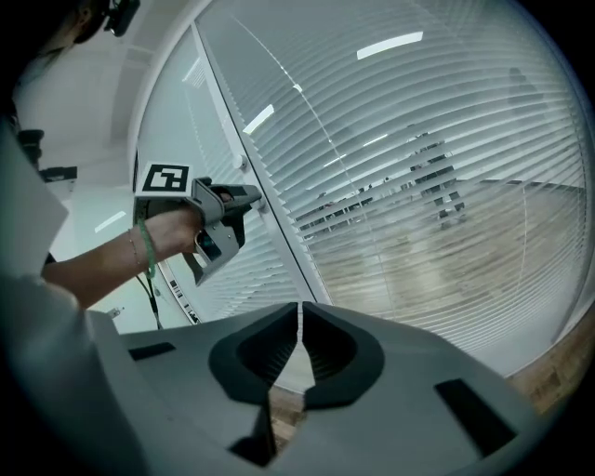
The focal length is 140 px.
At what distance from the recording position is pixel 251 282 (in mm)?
435

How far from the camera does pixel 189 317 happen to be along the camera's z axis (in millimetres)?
1458

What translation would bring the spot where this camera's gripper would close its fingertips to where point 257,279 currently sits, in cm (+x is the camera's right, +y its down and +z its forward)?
(-11.7, 8.1, 30.9)

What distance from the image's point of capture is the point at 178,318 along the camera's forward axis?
137.8cm

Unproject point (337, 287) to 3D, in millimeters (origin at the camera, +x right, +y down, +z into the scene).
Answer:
(89, 115, 297)

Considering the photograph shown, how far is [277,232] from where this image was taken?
0.935 feet

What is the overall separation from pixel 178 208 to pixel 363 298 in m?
0.36

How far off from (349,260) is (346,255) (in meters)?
0.01

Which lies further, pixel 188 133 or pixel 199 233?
pixel 188 133

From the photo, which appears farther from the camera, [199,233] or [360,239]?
[360,239]

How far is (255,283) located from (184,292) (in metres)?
0.92

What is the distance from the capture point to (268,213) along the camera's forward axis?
0.917ft

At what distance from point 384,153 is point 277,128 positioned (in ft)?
0.70

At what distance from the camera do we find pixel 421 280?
8.39 inches

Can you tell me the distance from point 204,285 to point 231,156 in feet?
2.11

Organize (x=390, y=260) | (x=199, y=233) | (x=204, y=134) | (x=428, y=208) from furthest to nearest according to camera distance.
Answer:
(x=204, y=134)
(x=390, y=260)
(x=428, y=208)
(x=199, y=233)

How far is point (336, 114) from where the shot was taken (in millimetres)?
197

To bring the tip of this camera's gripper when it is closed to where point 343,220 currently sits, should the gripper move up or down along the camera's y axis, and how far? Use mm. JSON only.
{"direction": "up", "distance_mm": 81}

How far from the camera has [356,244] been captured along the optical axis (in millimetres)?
253

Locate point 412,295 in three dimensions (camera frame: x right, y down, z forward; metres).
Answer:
(0.233, 0.121, 0.228)

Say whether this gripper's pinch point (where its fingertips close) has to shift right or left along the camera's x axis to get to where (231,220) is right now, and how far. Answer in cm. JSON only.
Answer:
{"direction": "left", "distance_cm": 10.5}

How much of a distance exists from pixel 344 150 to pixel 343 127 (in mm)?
41

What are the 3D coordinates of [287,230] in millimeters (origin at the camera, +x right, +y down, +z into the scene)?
(-22, -13, 295)

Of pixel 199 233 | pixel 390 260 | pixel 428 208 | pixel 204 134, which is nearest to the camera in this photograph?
pixel 199 233

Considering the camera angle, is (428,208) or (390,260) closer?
(428,208)

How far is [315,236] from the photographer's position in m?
0.28

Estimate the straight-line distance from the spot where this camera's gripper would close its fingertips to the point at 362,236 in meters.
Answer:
0.19
